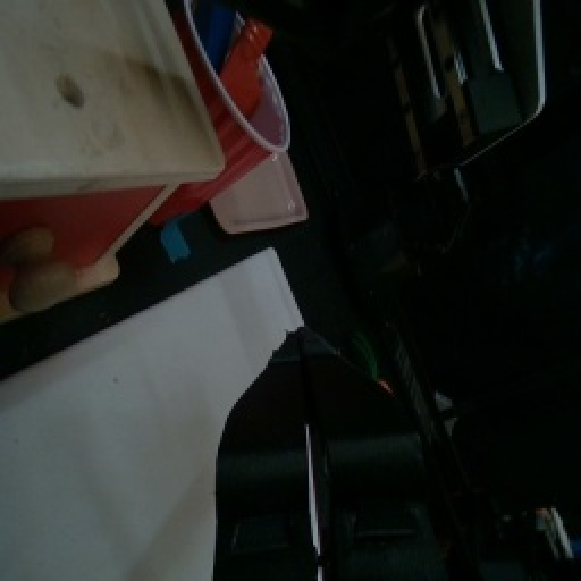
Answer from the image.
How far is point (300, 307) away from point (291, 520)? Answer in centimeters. 33.1 centimeters
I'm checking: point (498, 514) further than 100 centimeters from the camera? no
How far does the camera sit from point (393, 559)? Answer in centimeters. 6.5 centimeters
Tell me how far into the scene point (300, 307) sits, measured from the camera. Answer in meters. 0.402 meters
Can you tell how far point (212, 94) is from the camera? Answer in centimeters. 20.2 centimeters
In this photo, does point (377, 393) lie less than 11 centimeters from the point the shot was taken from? yes
